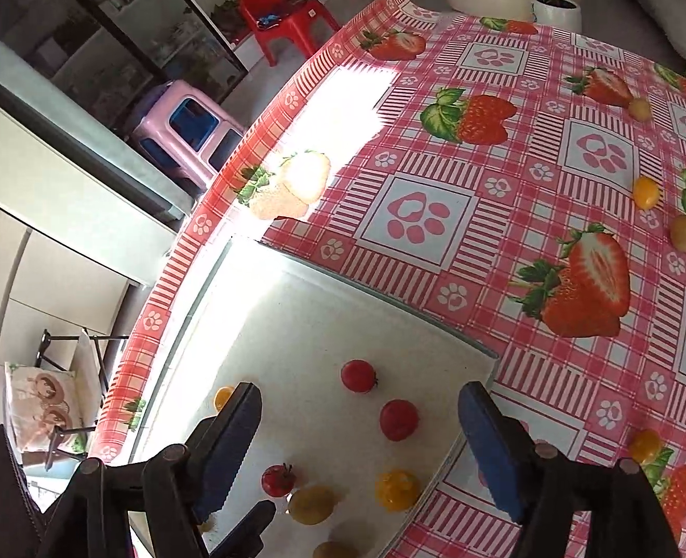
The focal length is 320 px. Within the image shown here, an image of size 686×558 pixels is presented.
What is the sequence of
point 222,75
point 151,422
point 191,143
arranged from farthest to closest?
point 222,75, point 191,143, point 151,422

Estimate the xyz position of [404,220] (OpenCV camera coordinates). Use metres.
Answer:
(0.045, -0.044, 0.230)

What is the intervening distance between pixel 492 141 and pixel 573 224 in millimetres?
98

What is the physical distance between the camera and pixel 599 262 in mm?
162

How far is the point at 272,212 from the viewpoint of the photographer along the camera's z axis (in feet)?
0.915

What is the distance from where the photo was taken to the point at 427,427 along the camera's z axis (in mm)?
167

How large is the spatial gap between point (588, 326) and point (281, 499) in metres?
0.232

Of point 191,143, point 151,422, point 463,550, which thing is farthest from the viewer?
point 191,143

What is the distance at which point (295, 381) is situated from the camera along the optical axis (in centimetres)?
20.9

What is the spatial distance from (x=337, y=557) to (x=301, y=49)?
207.7cm

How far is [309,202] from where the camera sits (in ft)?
0.894

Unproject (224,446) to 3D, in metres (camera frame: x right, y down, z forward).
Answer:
(-0.034, 0.046, 0.076)

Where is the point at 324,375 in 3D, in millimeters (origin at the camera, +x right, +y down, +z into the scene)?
(-13, 63, 203)

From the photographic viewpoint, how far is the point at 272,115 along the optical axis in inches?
10.59

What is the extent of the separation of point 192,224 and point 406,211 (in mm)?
174

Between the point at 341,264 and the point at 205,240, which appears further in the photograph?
the point at 205,240

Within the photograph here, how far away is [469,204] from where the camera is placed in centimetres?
21.6

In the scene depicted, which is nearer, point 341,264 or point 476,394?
point 476,394

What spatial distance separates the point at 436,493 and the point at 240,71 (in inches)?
85.71

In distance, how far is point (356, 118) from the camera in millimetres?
296

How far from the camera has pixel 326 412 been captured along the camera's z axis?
7.58 inches

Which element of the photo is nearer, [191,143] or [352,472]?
[352,472]

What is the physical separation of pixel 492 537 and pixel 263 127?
362mm
